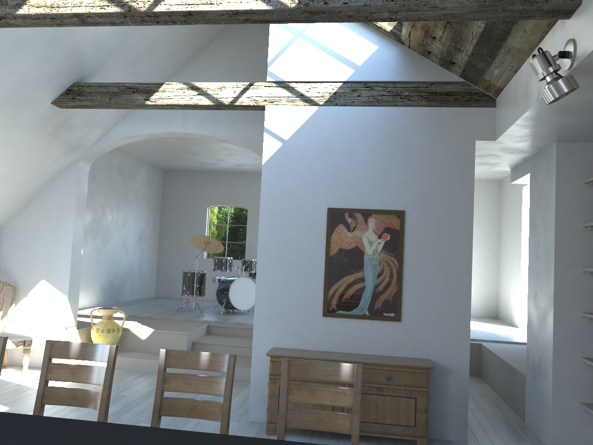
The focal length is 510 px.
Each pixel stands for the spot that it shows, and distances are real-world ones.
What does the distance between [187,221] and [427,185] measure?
7957 mm

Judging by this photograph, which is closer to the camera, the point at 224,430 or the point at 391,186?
the point at 224,430

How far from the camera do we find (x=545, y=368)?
4766 millimetres

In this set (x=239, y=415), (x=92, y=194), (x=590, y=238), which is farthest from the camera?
(x=92, y=194)

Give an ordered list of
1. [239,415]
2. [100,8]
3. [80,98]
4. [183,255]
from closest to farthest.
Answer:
[100,8]
[239,415]
[80,98]
[183,255]

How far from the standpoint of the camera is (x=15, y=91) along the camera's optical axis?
5.01m

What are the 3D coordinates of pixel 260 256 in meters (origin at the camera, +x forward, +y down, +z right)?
(5.04, 0.34, -0.36)

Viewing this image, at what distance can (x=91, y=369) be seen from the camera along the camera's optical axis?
124 inches

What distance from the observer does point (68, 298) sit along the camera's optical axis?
21.8 ft

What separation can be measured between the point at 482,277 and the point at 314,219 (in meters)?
7.10

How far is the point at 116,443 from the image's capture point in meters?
2.25

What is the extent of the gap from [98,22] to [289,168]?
2.21m

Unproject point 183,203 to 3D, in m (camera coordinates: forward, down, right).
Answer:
(11.93, -0.45, -2.63)

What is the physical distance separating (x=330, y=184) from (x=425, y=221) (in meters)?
0.97

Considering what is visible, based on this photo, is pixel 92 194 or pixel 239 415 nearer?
pixel 239 415

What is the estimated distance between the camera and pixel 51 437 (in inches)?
89.7

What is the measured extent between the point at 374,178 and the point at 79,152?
3.97 metres

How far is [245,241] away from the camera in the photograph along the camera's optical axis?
11.8 metres

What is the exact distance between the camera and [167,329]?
730 cm

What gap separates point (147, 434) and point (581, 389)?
3.91 m

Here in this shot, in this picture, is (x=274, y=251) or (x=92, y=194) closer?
(x=274, y=251)

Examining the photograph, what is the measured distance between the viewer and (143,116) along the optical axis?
6682mm

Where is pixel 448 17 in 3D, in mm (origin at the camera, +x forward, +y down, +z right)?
(3125, -1249, 925)
